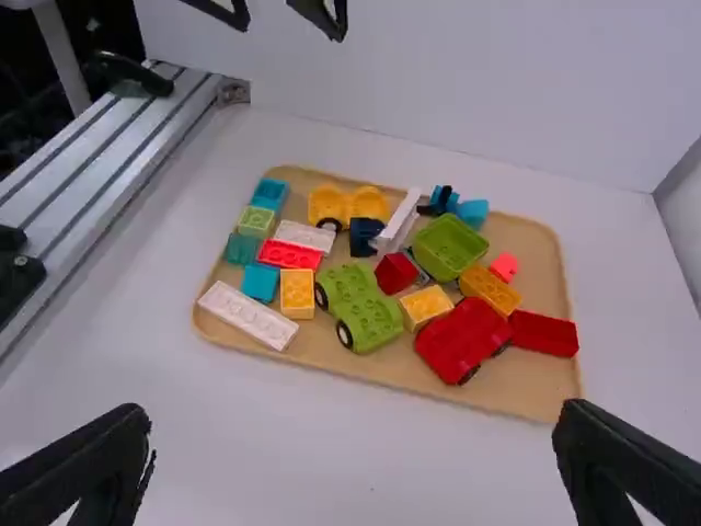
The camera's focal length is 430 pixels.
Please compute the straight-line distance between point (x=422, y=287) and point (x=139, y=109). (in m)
0.440 m.
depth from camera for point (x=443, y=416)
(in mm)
384 mm.
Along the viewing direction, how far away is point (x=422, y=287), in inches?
18.5 in.
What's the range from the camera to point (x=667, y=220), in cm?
62.7 cm.
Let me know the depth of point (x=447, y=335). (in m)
0.403 m.
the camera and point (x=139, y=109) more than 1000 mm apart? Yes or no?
No.
